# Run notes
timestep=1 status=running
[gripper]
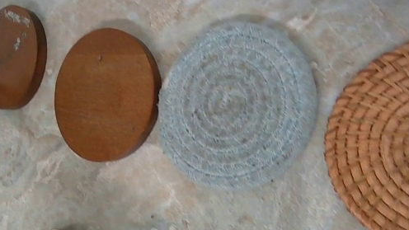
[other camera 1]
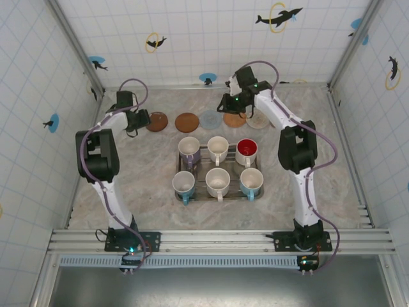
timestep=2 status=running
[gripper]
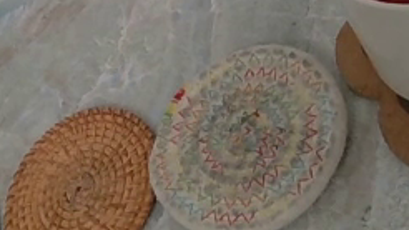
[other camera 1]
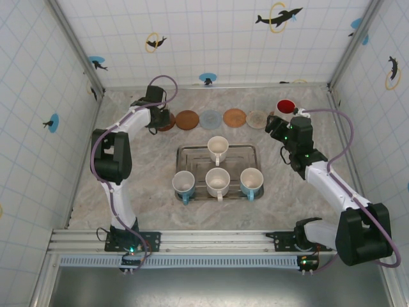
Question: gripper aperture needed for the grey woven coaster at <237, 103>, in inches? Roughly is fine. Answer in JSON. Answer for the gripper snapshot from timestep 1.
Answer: {"estimate_in": 4}

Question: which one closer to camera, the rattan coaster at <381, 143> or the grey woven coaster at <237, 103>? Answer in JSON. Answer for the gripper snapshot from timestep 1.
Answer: {"estimate": "rattan coaster"}

